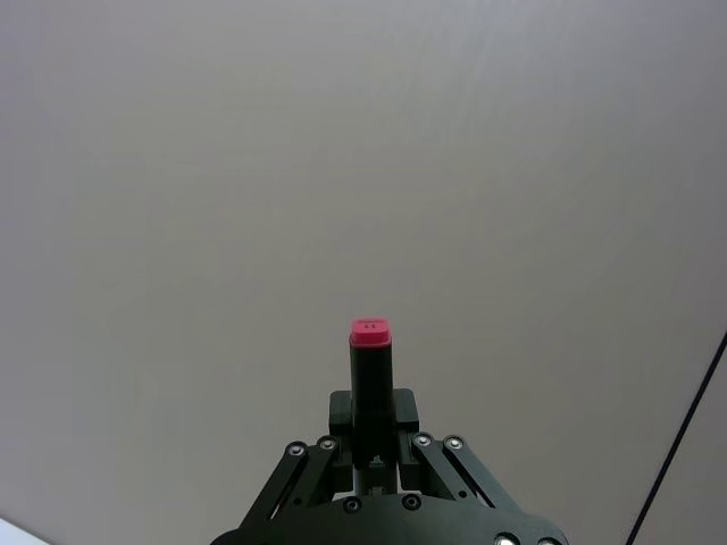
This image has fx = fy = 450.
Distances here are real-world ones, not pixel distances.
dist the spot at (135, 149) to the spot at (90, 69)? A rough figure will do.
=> The distance is about 7 centimetres.
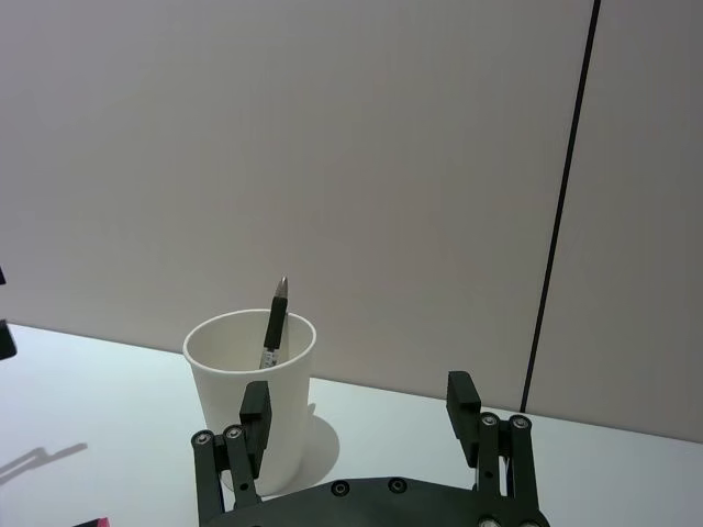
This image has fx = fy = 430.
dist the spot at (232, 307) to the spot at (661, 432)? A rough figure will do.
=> The distance is about 41 centimetres.
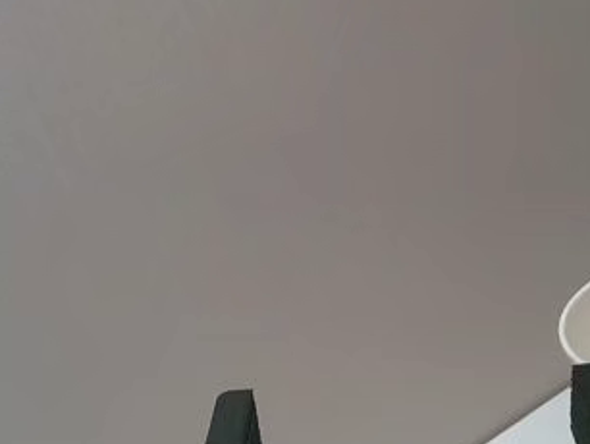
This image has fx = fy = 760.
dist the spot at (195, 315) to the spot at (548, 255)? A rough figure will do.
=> The distance is about 19 centimetres.
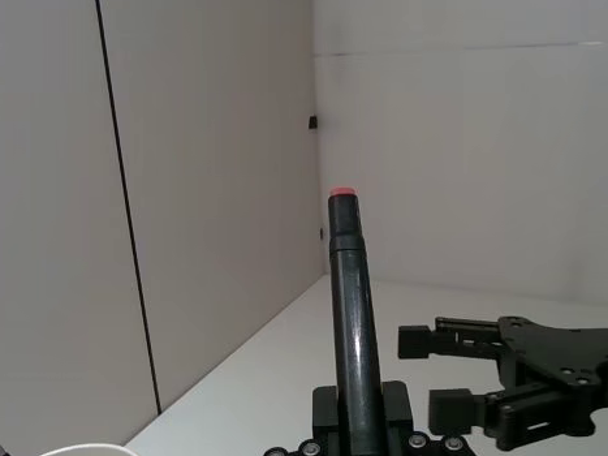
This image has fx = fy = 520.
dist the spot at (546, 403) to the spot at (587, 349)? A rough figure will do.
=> The distance is about 6 centimetres.
